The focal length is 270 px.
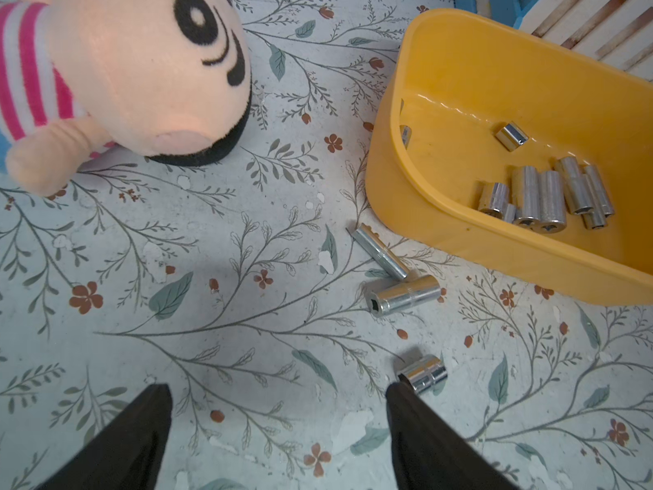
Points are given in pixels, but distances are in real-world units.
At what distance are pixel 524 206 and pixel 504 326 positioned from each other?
94mm

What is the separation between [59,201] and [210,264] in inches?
4.17

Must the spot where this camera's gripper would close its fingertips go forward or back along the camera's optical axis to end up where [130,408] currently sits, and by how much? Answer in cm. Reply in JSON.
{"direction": "back", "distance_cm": 3.0}

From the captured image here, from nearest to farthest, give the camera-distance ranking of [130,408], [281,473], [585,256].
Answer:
[130,408] → [281,473] → [585,256]

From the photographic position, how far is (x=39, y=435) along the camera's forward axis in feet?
0.39

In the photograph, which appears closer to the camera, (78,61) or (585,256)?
(78,61)

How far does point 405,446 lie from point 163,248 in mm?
160

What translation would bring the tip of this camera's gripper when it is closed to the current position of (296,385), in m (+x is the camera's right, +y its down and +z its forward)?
(-0.004, 0.030, 0.070)

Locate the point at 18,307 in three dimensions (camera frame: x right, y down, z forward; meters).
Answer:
(-0.176, 0.034, 0.130)

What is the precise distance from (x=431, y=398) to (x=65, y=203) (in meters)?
0.26

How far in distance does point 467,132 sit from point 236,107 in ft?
0.70

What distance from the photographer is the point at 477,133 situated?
0.27m

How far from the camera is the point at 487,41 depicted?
0.753 feet

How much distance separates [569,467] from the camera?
20.2cm

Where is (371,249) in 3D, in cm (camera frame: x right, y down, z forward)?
(2.9, 0.3, 20.2)

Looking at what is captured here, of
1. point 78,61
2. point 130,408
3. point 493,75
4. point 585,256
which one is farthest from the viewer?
point 493,75

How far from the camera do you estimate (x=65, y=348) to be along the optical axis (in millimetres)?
133

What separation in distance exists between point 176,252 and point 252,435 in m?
0.11

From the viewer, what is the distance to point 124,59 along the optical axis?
10.7 cm

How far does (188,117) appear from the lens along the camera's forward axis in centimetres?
12.3

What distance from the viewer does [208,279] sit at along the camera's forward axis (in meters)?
0.17

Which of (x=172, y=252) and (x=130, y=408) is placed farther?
(x=172, y=252)

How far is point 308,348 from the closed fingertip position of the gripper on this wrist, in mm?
80

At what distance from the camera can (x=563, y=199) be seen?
0.26 metres

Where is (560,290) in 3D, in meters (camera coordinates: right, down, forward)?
(0.162, 0.030, 0.224)

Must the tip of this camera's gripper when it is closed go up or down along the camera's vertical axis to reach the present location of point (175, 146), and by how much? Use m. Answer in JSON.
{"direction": "up", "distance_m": 0.097}

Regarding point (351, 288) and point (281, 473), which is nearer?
point (281, 473)
